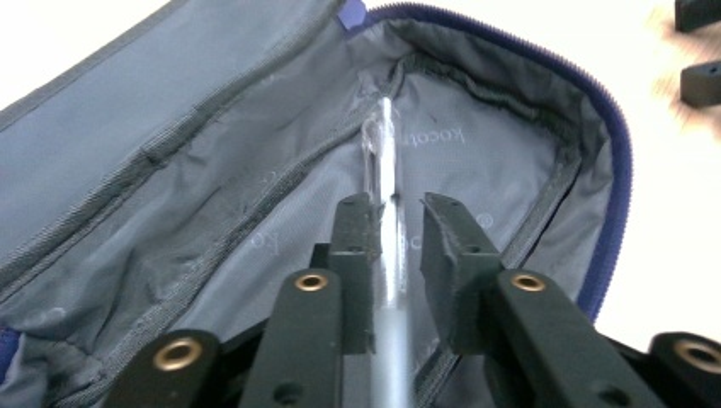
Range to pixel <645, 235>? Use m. 0.161 meters
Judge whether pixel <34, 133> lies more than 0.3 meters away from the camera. No
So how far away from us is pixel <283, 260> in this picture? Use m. 0.139 meters
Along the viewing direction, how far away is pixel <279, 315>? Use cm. 6.2 centimeters
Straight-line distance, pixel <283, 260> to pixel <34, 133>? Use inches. 4.2 inches
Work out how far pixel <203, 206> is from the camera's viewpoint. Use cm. 13.4 centimeters
